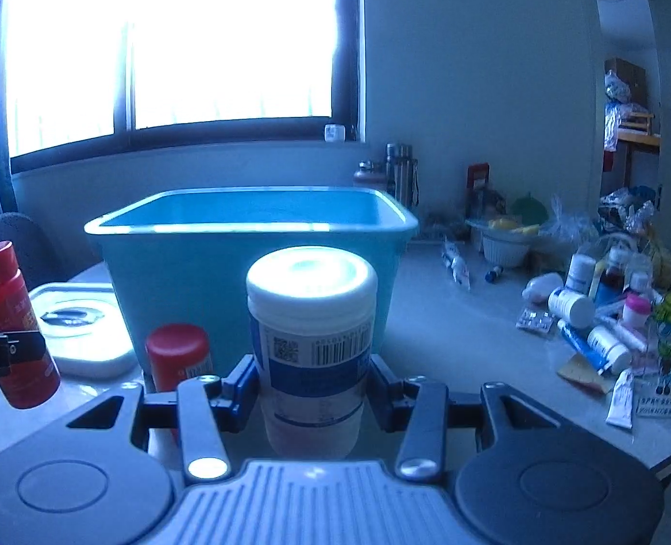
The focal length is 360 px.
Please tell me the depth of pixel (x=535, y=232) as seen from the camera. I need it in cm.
64.7
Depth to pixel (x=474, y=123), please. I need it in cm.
88.6
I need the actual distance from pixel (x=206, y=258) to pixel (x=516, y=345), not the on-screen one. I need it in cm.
40.1
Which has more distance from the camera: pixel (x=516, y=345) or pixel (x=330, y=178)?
pixel (x=330, y=178)
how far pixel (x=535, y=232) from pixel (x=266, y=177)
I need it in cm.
66.4
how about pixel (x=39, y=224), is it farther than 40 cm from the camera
Yes
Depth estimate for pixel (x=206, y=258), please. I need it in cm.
28.6
